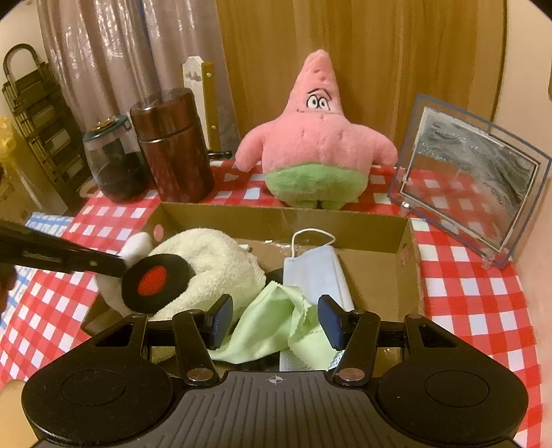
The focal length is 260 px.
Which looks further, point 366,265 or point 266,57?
point 266,57

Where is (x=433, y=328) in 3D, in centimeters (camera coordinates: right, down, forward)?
(5.9, 3.4, 7.9)

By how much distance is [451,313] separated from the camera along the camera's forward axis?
0.245 m

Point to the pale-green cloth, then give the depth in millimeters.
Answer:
(272, 324), 193 millimeters

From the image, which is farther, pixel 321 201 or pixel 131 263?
pixel 321 201

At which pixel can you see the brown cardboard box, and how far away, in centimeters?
(396, 241), 29.9 centimeters

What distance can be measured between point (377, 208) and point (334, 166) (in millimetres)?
111

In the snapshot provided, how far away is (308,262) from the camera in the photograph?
0.287 meters

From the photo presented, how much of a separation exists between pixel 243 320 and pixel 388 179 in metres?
0.363

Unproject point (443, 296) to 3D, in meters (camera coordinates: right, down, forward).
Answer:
(0.205, 0.072, 0.262)

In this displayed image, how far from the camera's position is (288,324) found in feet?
0.637

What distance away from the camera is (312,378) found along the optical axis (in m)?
0.060

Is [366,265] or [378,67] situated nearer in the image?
[366,265]

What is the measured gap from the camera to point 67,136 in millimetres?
1493

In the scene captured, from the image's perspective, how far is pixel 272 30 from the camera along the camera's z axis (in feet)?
1.047

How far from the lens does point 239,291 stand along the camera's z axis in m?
0.217

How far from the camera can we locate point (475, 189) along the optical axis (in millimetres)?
271

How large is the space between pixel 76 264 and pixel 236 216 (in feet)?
0.685

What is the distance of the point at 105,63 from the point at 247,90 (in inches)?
59.71
